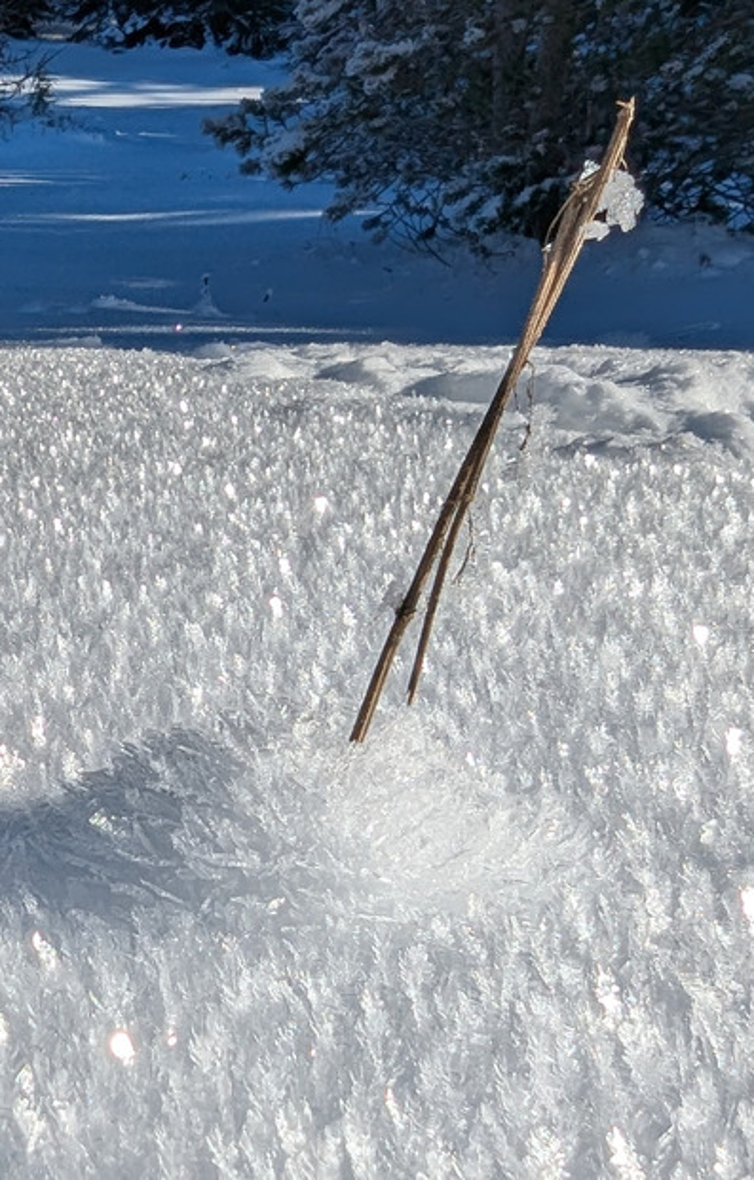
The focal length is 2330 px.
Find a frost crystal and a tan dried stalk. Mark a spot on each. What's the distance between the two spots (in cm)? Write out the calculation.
Frost crystal: pixel (614, 206), depth ≈ 62.5 cm
Tan dried stalk: pixel (494, 413), depth ≈ 62.1 cm
Offset across the image ≈ 6.5 cm
Depth offset = 62.5 - 62.1 = 0.4 cm
Straight-line distance = √(offset across the image² + depth offset²) = √(6.5² + 0.4²) = 6.5 cm
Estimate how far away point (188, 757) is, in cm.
75.2
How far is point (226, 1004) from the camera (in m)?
0.615
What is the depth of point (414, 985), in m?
0.628
